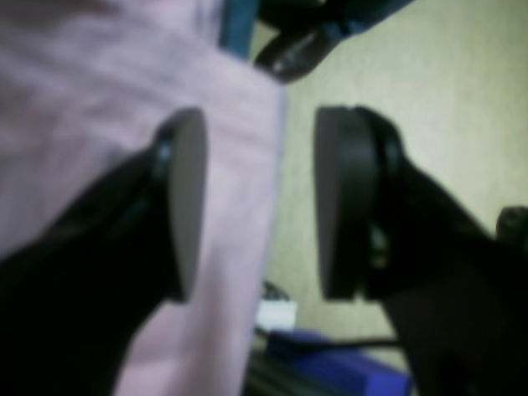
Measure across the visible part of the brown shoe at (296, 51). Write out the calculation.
Physical size ≈ 11.1 cm
Opposite edges: (280, 34), (313, 68)
Size in the image = √((313 − 280)² + (68 − 34)²) = 47 px
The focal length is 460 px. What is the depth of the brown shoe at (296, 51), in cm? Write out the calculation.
Depth = focal length × physical size / size in the image = 460 × 11.1 / 47 = 108.6 cm
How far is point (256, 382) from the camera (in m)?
0.291
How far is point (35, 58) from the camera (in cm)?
12.4
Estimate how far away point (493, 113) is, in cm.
138.4
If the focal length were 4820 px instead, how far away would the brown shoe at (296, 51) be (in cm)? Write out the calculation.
Depth = focal length × physical size / size in the image = 4820 × 11.1 / 47 = 1138.3 cm
